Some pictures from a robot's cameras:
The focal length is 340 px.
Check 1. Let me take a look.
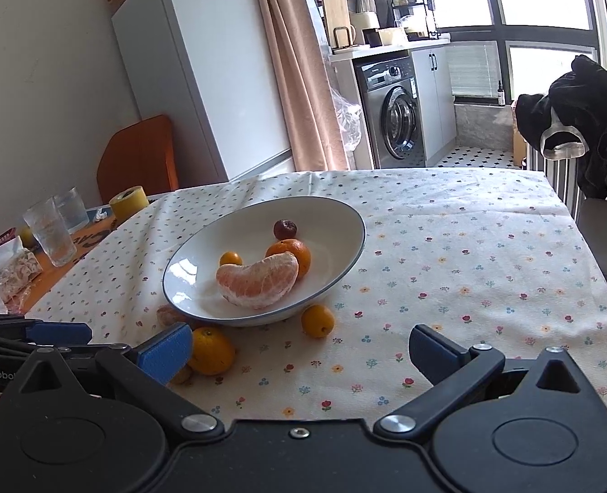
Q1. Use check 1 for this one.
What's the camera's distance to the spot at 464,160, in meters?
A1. Approx. 2.268 m.

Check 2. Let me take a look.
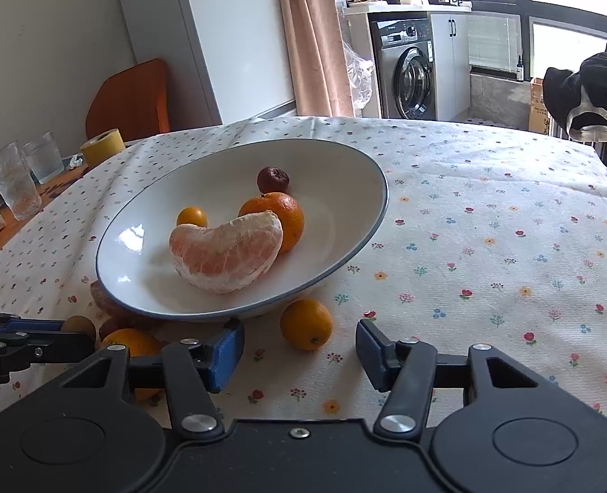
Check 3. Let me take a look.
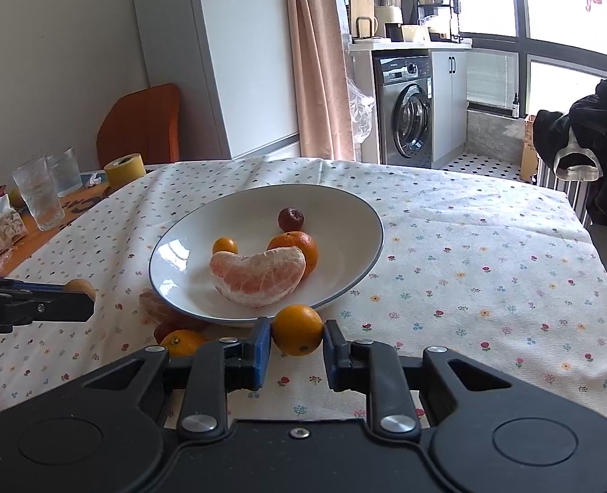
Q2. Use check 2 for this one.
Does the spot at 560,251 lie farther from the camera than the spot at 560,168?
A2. No.

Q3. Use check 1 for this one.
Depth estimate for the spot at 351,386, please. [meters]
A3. Approx. 0.215 m.

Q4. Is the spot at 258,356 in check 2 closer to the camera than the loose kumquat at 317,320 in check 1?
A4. Yes.

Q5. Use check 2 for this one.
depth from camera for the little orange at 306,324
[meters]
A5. Approx. 0.157 m.

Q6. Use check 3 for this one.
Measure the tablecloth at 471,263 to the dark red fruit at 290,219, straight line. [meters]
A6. Approx. 0.179 m.

